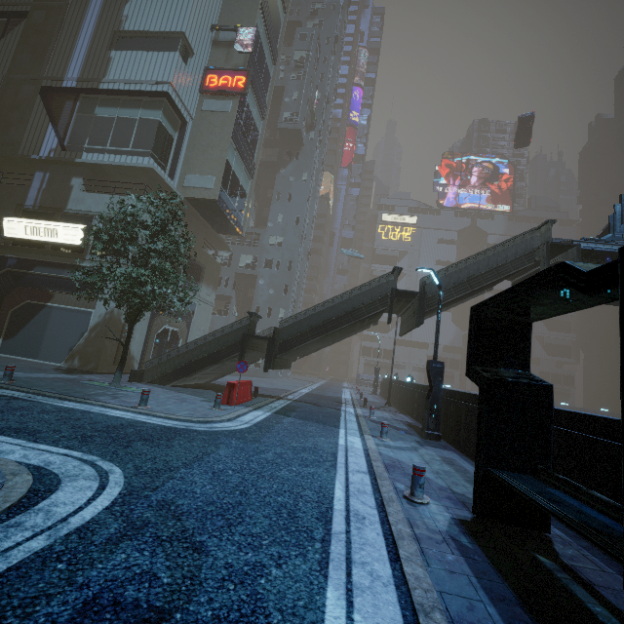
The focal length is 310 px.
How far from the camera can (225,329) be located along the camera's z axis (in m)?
15.6

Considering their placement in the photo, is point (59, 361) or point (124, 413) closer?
point (124, 413)

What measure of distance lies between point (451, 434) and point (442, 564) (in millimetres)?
8737

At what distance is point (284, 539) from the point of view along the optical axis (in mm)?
3785

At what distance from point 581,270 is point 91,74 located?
28.4 meters

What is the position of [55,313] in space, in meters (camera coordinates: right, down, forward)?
(-14.41, 0.08, 17.50)

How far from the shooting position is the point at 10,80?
20828mm

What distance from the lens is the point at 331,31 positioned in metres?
43.8

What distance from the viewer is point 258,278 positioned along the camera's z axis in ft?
125

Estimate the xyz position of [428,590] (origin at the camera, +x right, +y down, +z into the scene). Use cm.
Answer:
(121, 288, 323)

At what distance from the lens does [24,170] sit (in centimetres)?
2062

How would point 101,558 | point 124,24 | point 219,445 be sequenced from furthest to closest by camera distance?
point 124,24, point 219,445, point 101,558

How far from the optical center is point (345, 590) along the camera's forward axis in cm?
307

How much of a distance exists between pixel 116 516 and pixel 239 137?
84.0 feet

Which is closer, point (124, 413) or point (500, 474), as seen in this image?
point (500, 474)

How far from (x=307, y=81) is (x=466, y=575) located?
47839 millimetres

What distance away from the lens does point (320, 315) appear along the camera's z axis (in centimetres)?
1532

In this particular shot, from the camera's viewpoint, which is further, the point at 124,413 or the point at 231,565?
the point at 124,413

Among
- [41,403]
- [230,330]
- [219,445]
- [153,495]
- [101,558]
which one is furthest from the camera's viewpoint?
[230,330]

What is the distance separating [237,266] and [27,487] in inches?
1418

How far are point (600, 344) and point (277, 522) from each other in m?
97.2

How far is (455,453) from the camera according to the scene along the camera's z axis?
10.2 metres

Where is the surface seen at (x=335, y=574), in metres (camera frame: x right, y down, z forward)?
(0.25, 2.77, 3.29)
